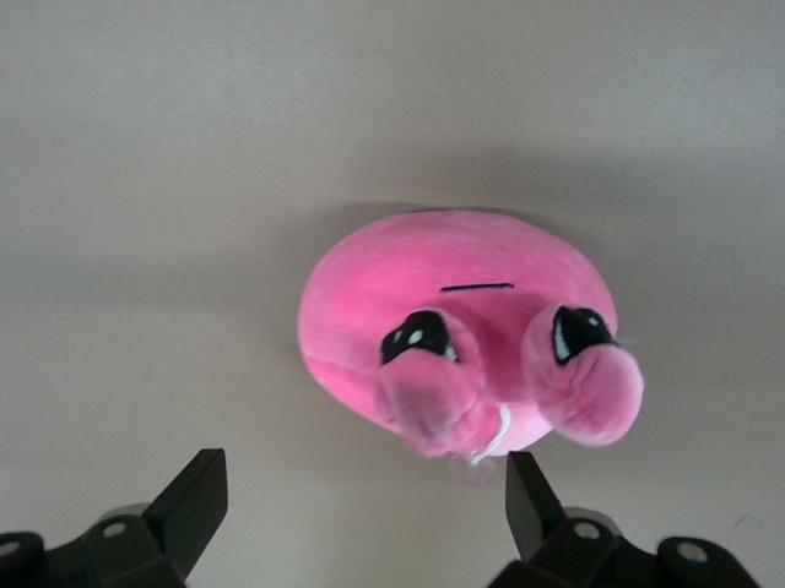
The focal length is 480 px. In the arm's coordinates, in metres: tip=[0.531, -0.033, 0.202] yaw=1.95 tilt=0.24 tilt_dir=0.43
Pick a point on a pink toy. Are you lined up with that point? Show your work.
Pink toy: pixel (459, 327)
Going straight down, the gripper lands at: (371, 399)
Gap right in the picture ≈ 0.041 m
Gap up in the picture ≈ 0.029 m
Picture right, in the arm's axes = (cos(yaw), sin(yaw)) = (cos(1.95), sin(1.95)) = (-0.370, 0.929)
Picture up, in the arm's axes = (-sin(yaw), cos(yaw)) = (-0.929, -0.370)
Move = gap right × picture right + gap up × picture up = 0.041 × (-0.370, 0.929) + 0.029 × (-0.929, -0.370) = (-0.042, 0.027) m
Goal = tip + move = (0.531, -0.033) + (-0.042, 0.027) = (0.489, -0.006) m
Length of the move = √((-0.042)² + 0.027²) = 0.050 m
Lined up (within 0.02 m)? 0.050 ≥ 0.02, so no
